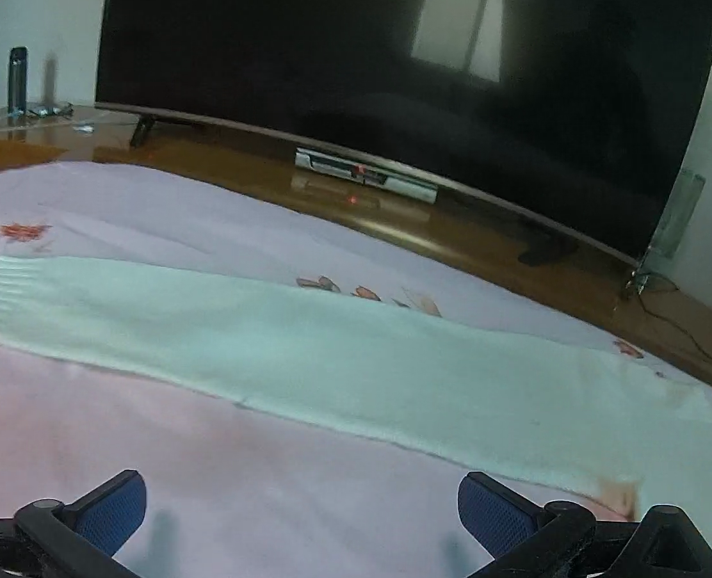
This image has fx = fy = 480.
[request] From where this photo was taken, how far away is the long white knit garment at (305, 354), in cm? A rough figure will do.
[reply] 24
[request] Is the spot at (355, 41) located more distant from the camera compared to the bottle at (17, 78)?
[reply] No.
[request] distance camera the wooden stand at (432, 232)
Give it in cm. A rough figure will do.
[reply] 79
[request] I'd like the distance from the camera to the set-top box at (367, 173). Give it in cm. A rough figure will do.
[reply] 87
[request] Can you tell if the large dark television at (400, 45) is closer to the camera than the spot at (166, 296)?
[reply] No.
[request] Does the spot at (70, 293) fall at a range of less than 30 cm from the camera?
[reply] Yes.
